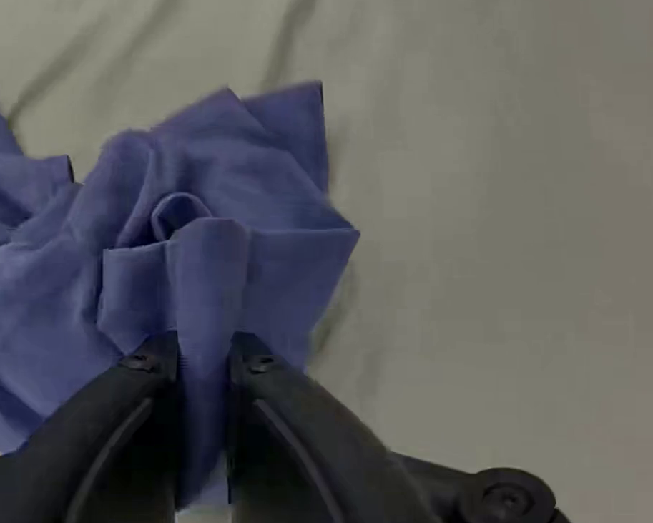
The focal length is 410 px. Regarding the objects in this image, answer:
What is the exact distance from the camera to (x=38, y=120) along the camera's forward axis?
172 mm

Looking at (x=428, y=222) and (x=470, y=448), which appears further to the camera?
(x=428, y=222)

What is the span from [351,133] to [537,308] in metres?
0.115

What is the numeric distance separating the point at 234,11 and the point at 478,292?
211 millimetres

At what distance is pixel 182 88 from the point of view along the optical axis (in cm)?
18.8

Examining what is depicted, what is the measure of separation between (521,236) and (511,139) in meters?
0.053

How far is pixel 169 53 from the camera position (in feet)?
0.648

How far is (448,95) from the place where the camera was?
0.203m

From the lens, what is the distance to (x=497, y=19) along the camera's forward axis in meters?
0.236

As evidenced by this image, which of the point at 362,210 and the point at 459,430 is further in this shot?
the point at 362,210

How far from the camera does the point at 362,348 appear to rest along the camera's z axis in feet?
0.503

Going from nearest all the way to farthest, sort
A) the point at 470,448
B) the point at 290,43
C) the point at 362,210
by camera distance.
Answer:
the point at 470,448
the point at 362,210
the point at 290,43

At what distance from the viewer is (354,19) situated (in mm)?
220

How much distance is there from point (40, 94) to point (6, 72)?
4.8cm

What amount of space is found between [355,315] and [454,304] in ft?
0.133

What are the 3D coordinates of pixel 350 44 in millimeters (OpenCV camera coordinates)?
(19, -120, 211)

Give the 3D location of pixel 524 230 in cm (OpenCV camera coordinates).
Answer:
(9.2, -1.0, 17.8)

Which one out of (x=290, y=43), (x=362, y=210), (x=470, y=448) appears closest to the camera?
(x=470, y=448)

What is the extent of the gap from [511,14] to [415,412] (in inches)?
10.19

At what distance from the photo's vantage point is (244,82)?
0.633ft

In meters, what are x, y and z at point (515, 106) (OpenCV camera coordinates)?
(0.110, -0.077, 0.205)

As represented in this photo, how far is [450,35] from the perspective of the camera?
0.731 feet

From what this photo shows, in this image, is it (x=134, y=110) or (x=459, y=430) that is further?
(x=134, y=110)
